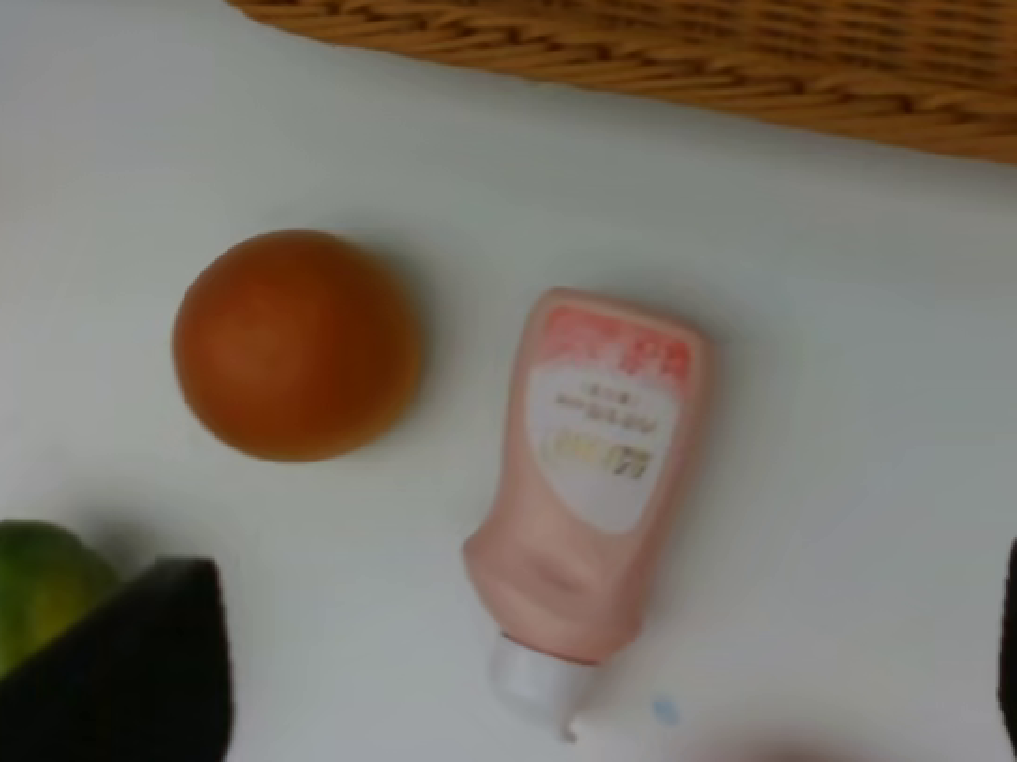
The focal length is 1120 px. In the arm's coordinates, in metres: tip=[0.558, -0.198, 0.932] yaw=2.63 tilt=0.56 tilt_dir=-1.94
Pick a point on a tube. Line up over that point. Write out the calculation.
Tube: at (596, 461)
Where the gripper would land: (649, 546)
Gap right in the image ≈ -0.014 m
Gap up in the image ≈ 0.023 m
Image right, in the arm's axes = (cos(yaw), sin(yaw)) = (cos(2.63), sin(2.63)) = (-0.872, 0.490)
Image up, in the arm's axes = (-sin(yaw), cos(yaw)) = (-0.490, -0.872)
Move = gap right × image right + gap up × image up = -0.014 × (-0.872, 0.490) + 0.023 × (-0.490, -0.872) = (0.001, -0.027) m
New position = tip + move = (0.558, -0.198) + (0.001, -0.027) = (0.559, -0.225) m
Distance to move = √(0.001² + (-0.027)²) = 0.027 m
Lined up before the move (within 0.02 m)? 0.027 ≥ 0.02, so no
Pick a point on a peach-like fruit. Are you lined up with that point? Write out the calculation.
Peach-like fruit: at (298, 343)
Where the gripper would land: (649, 546)
Gap right in the image ≈ -0.094 m
Gap up in the image ≈ 0.056 m
Image right, in the arm's axes = (cos(yaw), sin(yaw)) = (cos(2.63), sin(2.63)) = (-0.872, 0.490)
Image up, in the arm's axes = (-sin(yaw), cos(yaw)) = (-0.490, -0.872)
Move = gap right × image right + gap up × image up = -0.094 × (-0.872, 0.490) + 0.056 × (-0.490, -0.872) = (0.055, -0.095) m
New position = tip + move = (0.558, -0.198) + (0.055, -0.095) = (0.613, -0.293) m
Distance to move = √(0.055² + (-0.095)²) = 0.110 m
Lined up (within 0.02 m)? 0.110 ≥ 0.02, so no
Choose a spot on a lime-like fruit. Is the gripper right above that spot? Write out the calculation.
Lime-like fruit: at (23, 594)
Where the gripper would land: (649, 546)
Gap right in the image ≈ -0.166 m
Gap up in the image ≈ -0.011 m
Image right, in the arm's axes = (cos(yaw), sin(yaw)) = (cos(2.63), sin(2.63)) = (-0.872, 0.490)
Image up, in the arm's axes = (-sin(yaw), cos(yaw)) = (-0.490, -0.872)
Move = gap right × image right + gap up × image up = -0.166 × (-0.872, 0.490) + (-0.011) × (-0.490, -0.872) = (0.150, -0.072) m
New position = tip + move = (0.558, -0.198) + (0.150, -0.072) = (0.708, -0.270) m
Distance to move = √(0.150² + (-0.072)²) = 0.166 m
Lined up (within 0.02 m)? 0.166 ≥ 0.02, so no
